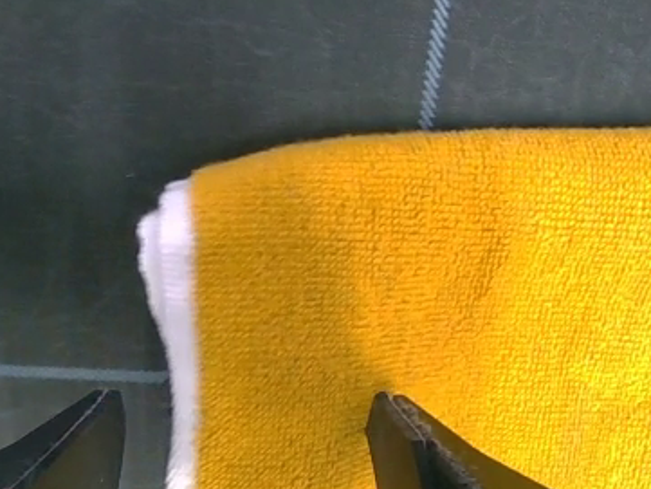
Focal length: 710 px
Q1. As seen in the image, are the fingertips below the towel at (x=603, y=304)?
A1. Yes.

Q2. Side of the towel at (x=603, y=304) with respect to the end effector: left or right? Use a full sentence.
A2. To bring the tool in line with the towel, nudge it right.

